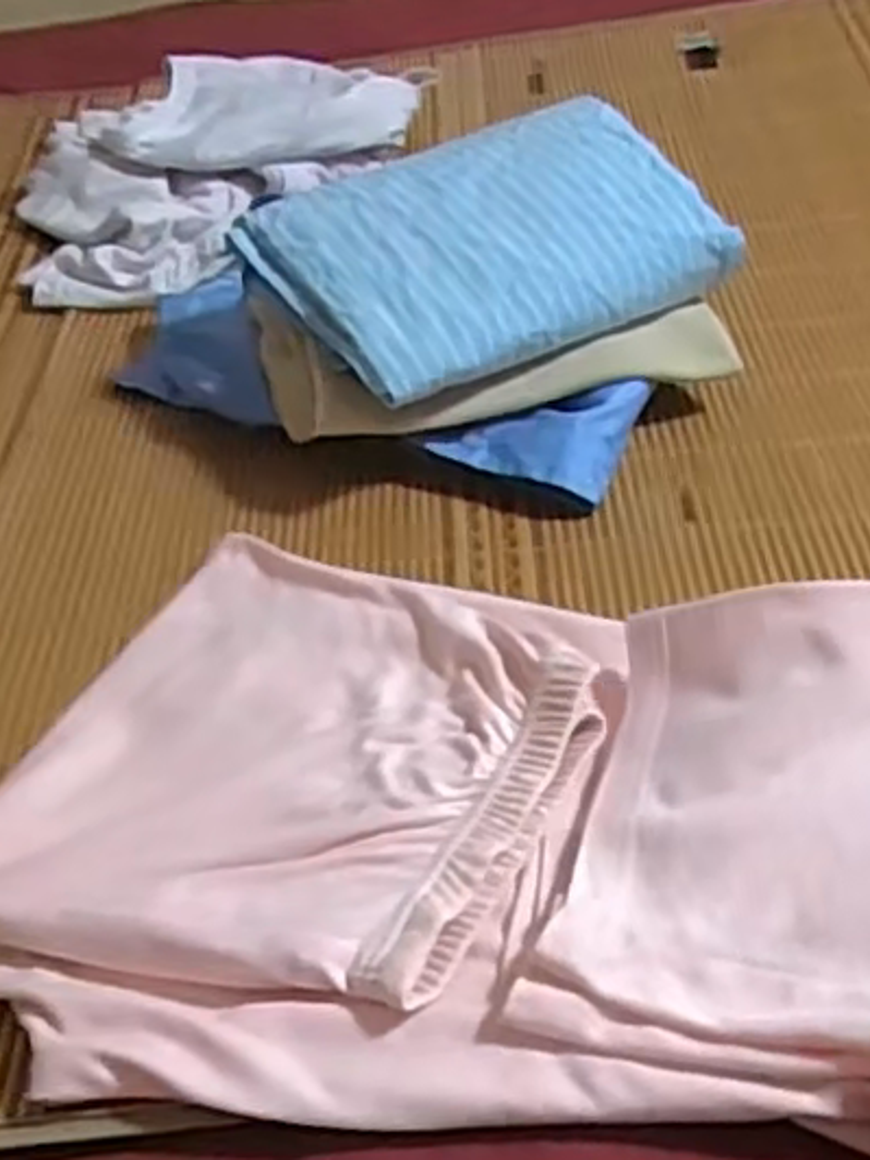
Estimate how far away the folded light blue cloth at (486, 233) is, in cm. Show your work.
Opposite edges: (297, 317), (694, 181)
Physical span ~ 23.3 cm
Apparent span = sqrt((694 - 297)**2 + (317 - 181)**2) = 420 px
Focal length ~ 1320 px
Distance from the camera = focal length * physical span / apparent span = 1320 * 23.3 / 420 = 73.2 cm
